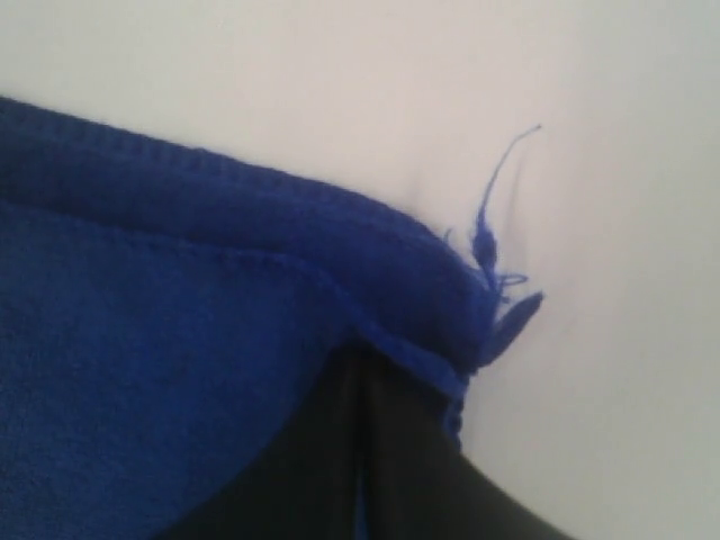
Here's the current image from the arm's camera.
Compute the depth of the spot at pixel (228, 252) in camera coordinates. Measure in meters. Around 0.125 meters.
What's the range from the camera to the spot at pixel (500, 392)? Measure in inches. Around 4.9 inches.
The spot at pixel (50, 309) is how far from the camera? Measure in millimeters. Around 123 millimeters.
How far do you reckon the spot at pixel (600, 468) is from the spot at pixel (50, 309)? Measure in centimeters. Around 12.7 centimeters.
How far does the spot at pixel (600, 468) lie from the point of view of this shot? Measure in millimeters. Around 125 millimeters.
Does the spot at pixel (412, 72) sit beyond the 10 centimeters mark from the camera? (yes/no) Yes.
